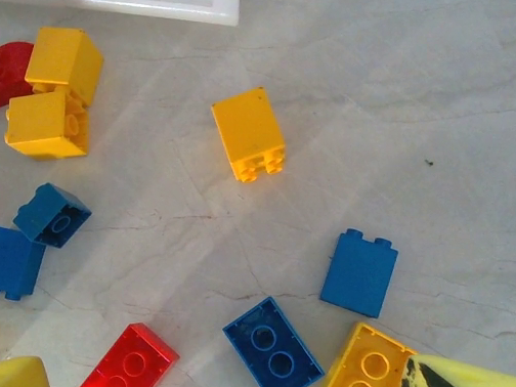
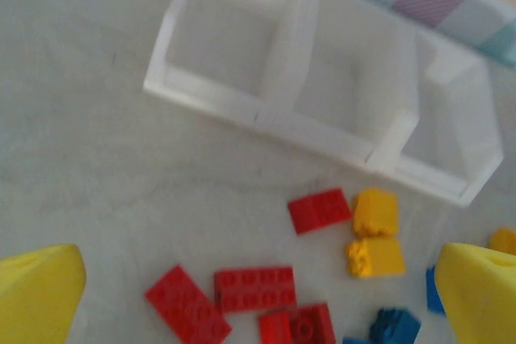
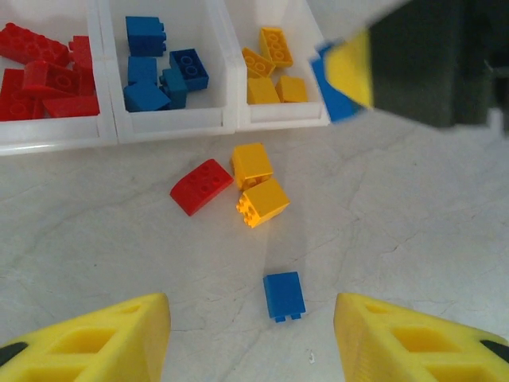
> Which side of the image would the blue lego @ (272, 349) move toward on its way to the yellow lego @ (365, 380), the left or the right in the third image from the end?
Right.
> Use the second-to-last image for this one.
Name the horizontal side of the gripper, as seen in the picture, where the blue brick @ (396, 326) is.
Right.
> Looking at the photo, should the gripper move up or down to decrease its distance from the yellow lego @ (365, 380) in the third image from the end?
Down.
